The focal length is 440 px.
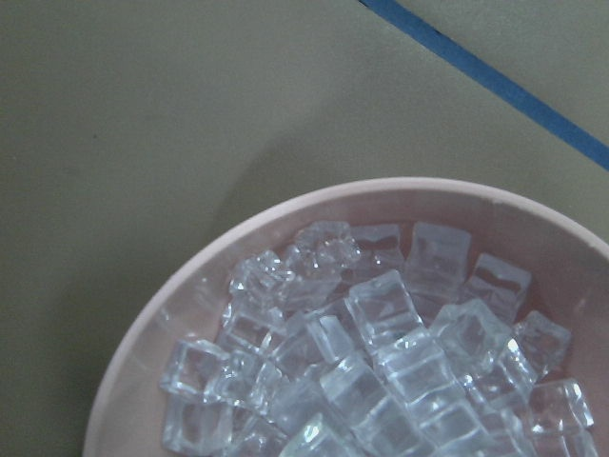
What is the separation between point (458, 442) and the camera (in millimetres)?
180

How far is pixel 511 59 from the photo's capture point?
8.75 inches

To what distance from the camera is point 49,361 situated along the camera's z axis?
23.2cm

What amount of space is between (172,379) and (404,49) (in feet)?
0.616

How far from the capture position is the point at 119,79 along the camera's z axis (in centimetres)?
22.2

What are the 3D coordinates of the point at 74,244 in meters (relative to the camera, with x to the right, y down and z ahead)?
(-0.120, 0.009, 0.228)

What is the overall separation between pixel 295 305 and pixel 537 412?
0.361ft

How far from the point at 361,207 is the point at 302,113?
8.6cm

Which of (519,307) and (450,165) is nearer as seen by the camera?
(519,307)

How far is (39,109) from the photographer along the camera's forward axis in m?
0.223

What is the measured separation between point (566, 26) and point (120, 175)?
9.40 inches

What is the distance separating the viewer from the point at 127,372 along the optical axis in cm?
14.0

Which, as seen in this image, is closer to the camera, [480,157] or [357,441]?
[357,441]

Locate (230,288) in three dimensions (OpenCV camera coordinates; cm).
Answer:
(-3.1, 2.5, 18.0)

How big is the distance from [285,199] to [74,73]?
0.124 meters

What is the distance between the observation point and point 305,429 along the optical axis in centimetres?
17.8

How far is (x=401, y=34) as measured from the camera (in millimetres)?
221

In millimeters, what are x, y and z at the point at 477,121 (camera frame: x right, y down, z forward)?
(87, -54, 224)

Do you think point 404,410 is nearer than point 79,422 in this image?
Yes

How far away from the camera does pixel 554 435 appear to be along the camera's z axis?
18.4 centimetres

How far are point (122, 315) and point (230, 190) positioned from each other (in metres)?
0.087
